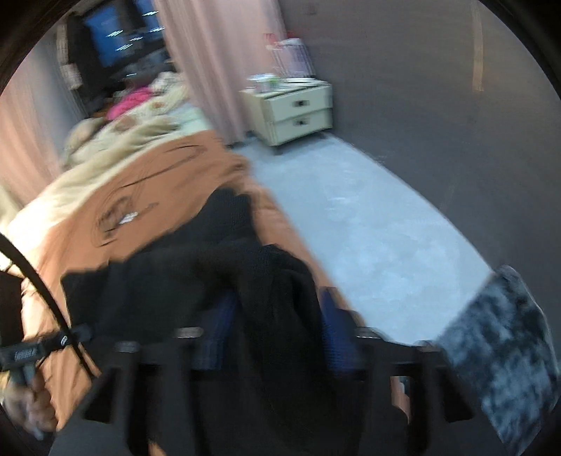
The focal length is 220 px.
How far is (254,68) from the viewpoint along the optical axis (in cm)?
118.0
